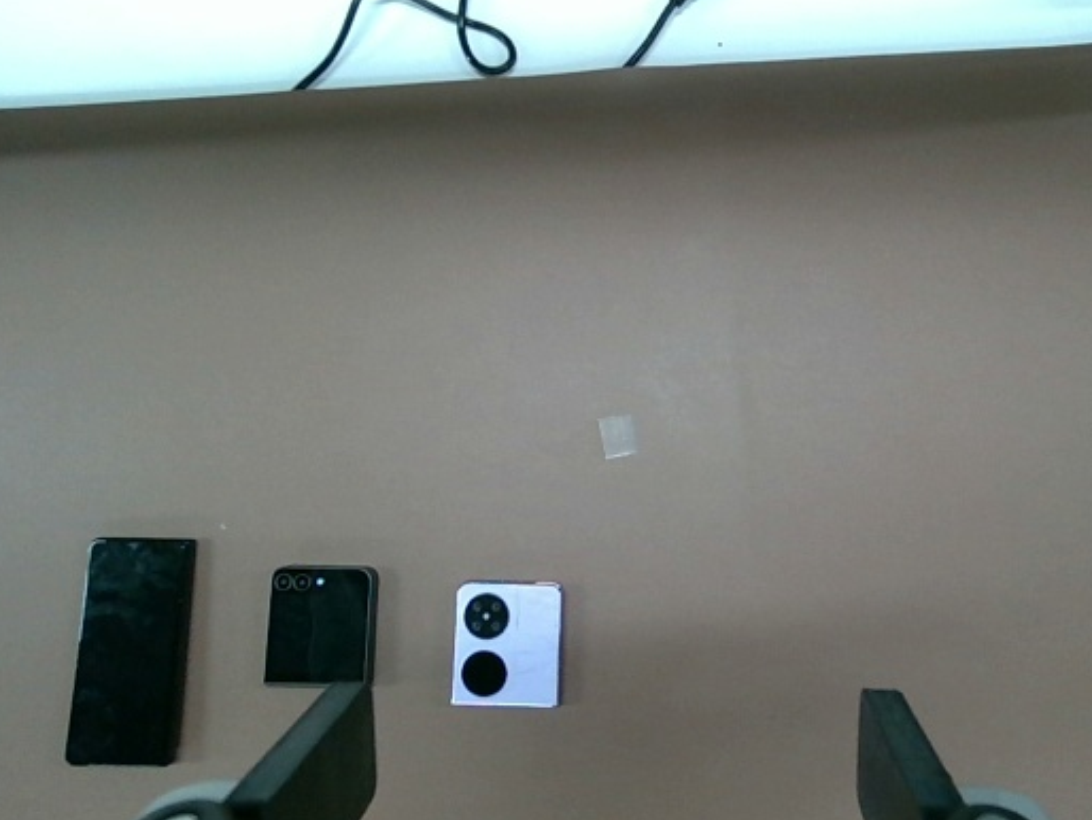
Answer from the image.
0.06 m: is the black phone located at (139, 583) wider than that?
yes

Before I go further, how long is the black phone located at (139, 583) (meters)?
0.156 m

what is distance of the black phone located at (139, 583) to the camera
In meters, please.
0.584 m

